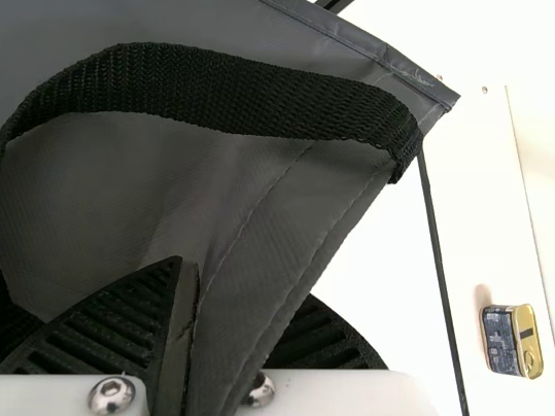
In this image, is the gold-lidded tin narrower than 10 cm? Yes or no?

Yes.

